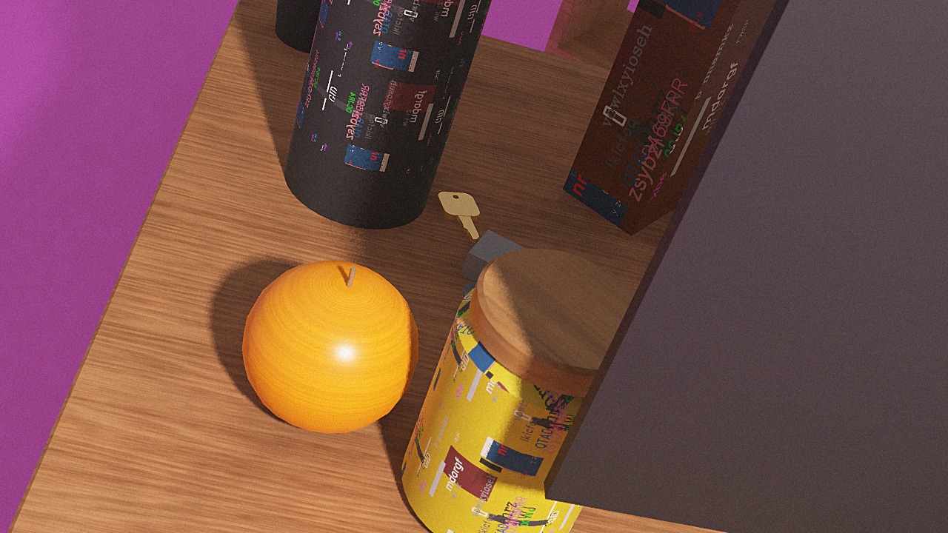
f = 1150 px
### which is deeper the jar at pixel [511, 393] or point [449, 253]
point [449, 253]

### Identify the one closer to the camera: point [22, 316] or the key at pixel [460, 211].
key at pixel [460, 211]

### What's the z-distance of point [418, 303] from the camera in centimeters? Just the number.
62.4

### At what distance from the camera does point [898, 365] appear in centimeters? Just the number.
37.7

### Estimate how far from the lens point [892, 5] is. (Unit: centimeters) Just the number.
29.9

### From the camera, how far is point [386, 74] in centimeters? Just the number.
60.1

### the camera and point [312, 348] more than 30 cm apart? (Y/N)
Y

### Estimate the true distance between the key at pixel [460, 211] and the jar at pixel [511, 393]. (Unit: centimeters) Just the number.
27.2

